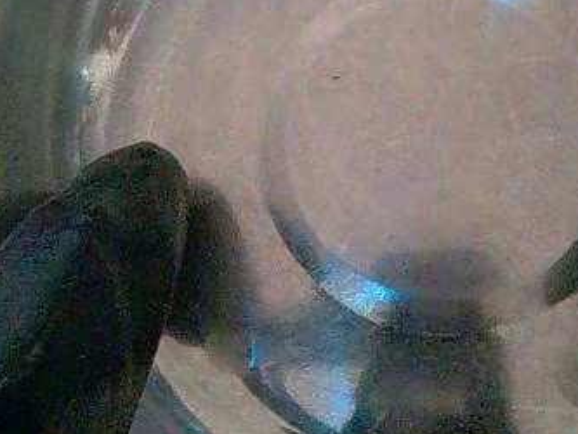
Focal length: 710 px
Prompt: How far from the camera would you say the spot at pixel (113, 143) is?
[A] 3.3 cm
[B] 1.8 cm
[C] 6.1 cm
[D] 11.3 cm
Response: D

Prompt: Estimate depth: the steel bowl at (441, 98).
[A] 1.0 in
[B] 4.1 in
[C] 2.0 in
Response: B

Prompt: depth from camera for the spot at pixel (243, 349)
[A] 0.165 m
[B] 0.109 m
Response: B

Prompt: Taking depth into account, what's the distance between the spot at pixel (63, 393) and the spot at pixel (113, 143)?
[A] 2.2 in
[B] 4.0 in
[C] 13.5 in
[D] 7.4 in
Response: A

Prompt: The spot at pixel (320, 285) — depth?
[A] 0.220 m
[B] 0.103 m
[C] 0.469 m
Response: B

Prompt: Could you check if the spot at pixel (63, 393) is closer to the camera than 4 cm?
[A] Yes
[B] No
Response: B

